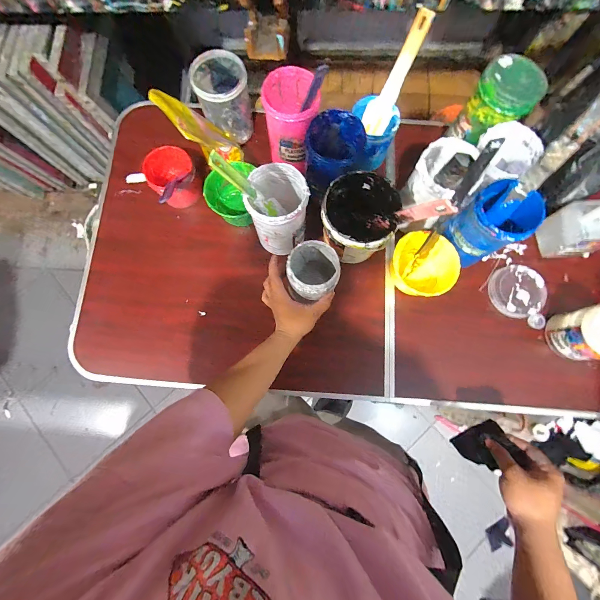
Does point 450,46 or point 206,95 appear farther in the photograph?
point 450,46

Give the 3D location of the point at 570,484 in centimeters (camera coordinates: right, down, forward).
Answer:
(86.9, 59.2, 90.7)

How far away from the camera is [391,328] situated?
527 millimetres

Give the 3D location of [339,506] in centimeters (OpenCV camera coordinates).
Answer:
(3.9, 20.6, 28.1)

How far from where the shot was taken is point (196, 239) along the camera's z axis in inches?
22.70

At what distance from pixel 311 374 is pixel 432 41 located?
5.060 ft

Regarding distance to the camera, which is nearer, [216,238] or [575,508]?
[216,238]

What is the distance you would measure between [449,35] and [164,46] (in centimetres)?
119.8

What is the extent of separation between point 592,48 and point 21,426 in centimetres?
249.6

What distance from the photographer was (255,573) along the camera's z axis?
17.6cm

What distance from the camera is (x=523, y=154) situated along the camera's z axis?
0.472m

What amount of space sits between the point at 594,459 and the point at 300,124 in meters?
1.191

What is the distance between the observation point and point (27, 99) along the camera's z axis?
30.43 inches

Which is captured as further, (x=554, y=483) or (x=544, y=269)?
(x=544, y=269)

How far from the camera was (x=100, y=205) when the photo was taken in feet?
1.938

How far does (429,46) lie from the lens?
123.0 cm

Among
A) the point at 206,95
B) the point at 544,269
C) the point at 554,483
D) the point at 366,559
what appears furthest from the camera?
the point at 544,269

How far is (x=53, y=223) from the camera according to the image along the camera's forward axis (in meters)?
1.274

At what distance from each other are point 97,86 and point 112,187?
1.578 feet

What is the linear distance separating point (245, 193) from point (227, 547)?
394mm

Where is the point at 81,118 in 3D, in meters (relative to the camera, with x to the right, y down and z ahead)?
(-0.632, -0.524, 0.818)

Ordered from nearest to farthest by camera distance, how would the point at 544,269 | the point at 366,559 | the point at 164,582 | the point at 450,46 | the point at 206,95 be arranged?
the point at 164,582
the point at 366,559
the point at 206,95
the point at 544,269
the point at 450,46

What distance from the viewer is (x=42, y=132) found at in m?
0.939
